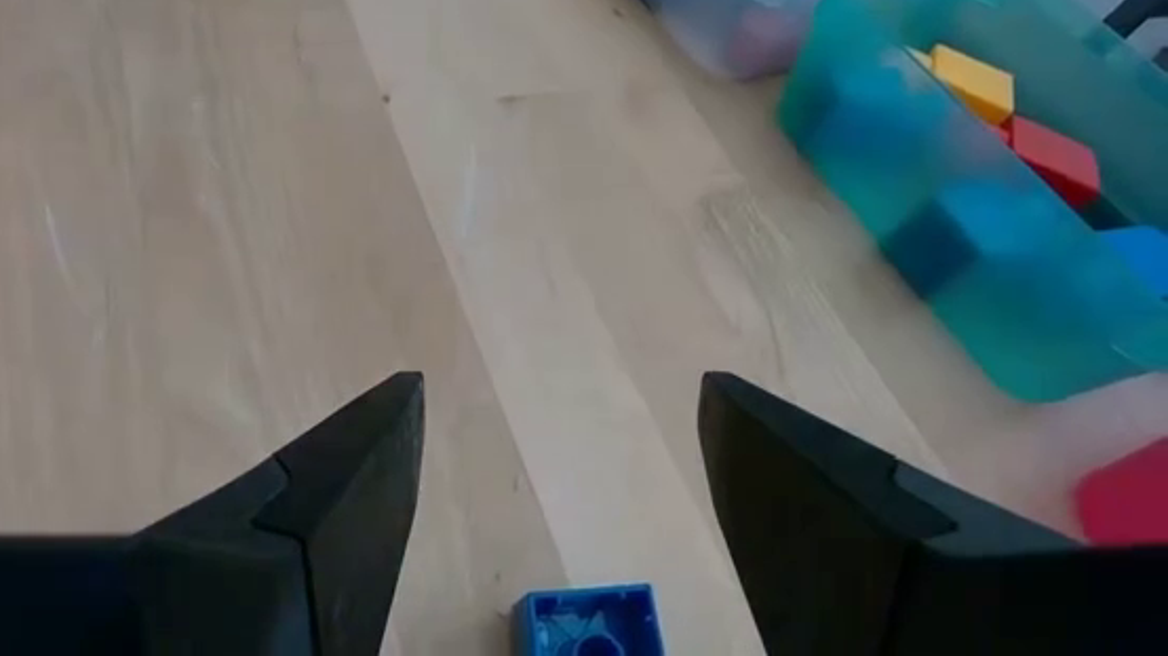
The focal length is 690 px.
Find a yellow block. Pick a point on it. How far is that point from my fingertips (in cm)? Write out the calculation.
Where the fingertips would meet: at (564, 396), depth ≈ 10.9 cm
Yellow block: at (983, 85), depth ≈ 31.3 cm
Forward = object depth - fingertip depth = 31.3 - 10.9 = 20.4 cm
Right of the fingertips ≈ 21.4 cm
Down from the fingertips ≈ -10.8 cm
Total distance = √(forward² + right² + down²) = √(20.4² + 21.4² + (-10.8)²) = 31.5 cm
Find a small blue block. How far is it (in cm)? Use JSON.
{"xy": [593, 621], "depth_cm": 16.6}
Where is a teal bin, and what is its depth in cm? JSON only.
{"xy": [1038, 298], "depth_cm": 23.2}
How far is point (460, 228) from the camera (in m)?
0.247
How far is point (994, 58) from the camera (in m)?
0.330
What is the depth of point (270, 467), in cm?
7.3
